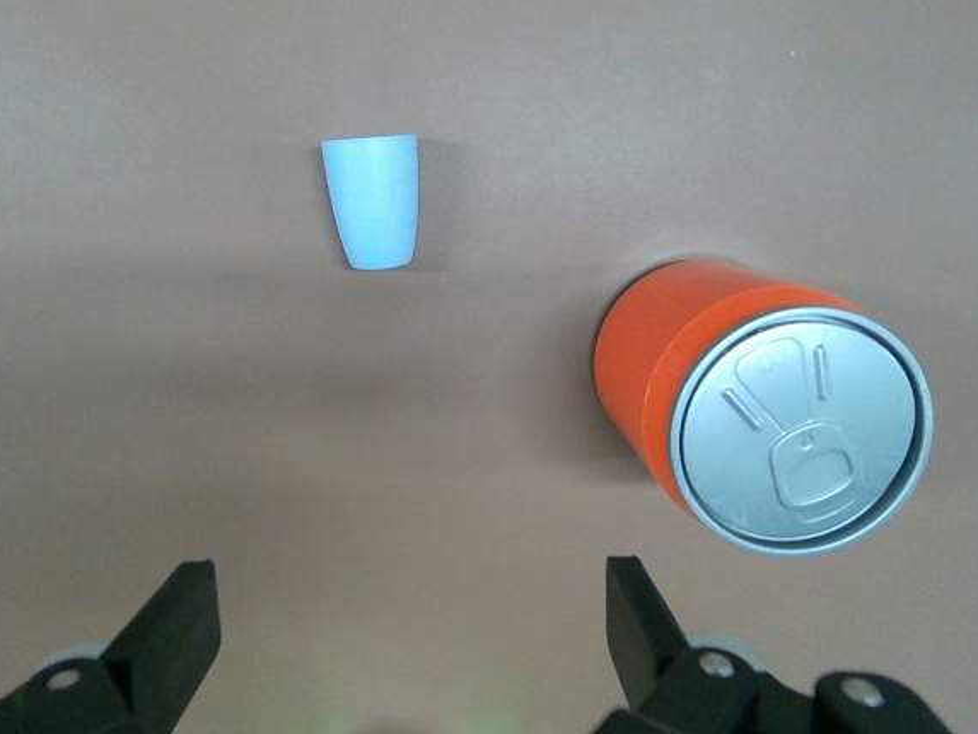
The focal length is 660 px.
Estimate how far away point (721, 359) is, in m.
0.408
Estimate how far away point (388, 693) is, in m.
0.691
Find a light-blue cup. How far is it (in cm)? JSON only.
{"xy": [371, 169], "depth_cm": 50.7}
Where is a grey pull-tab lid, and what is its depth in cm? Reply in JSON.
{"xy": [803, 419], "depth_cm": 41.0}
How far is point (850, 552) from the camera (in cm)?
64.8
